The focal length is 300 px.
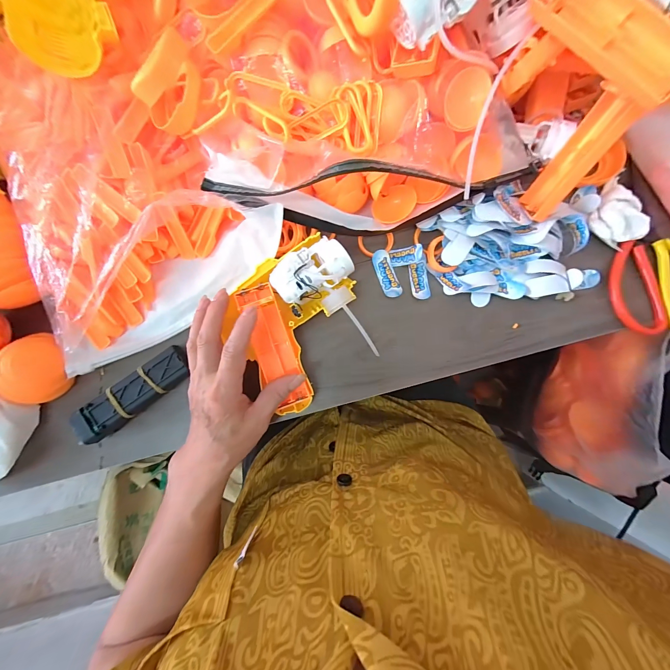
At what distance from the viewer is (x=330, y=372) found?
29.2cm

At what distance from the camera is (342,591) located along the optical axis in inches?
6.53

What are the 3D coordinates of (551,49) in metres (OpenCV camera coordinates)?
(0.153, -0.202, 0.210)

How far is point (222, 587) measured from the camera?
0.612 feet

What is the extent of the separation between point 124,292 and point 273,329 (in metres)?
0.15

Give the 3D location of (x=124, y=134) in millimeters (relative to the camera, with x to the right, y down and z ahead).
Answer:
(-182, -173, 256)

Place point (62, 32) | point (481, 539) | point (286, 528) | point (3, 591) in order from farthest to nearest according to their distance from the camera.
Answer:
point (3, 591) → point (62, 32) → point (286, 528) → point (481, 539)

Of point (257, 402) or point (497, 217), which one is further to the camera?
point (497, 217)

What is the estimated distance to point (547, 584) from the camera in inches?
5.91

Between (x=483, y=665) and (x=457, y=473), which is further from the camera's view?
(x=457, y=473)

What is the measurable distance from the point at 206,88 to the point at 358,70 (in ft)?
0.41

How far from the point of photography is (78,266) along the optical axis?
10.36 inches

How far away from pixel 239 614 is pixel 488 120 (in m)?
0.39

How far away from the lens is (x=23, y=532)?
36.20 inches

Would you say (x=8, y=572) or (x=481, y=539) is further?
(x=8, y=572)

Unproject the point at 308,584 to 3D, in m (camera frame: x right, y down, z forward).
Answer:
(-0.016, 0.147, 0.175)

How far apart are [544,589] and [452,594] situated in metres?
0.05

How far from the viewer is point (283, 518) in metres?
0.22

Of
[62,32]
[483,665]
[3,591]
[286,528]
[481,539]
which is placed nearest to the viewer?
[483,665]

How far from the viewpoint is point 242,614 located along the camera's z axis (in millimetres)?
169

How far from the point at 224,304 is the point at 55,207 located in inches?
6.76

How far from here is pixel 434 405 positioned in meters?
0.35

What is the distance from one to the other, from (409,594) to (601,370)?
1.542 feet
